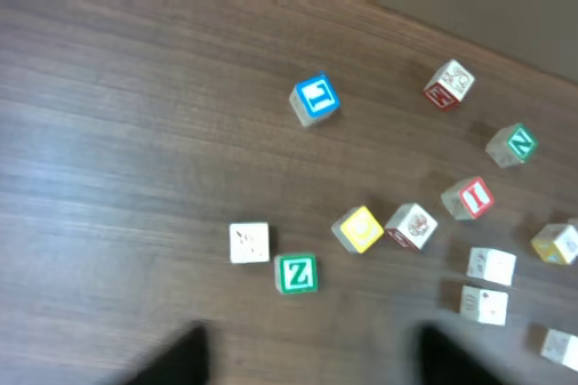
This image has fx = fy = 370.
Operator: Hey, how wide's the blue-faced cube at [313, 97]?
[A] 4 cm
[B] 2 cm
Robot: A
Operator: distance camera the cream cube at [491, 266]
[A] 17 cm
[B] 35 cm
Robot: B
Operator: Tell me the distance from the camera to the blue-faced cube at [313, 97].
[A] 31 cm
[B] 17 cm
[C] 9 cm
[D] 5 cm
Robot: A
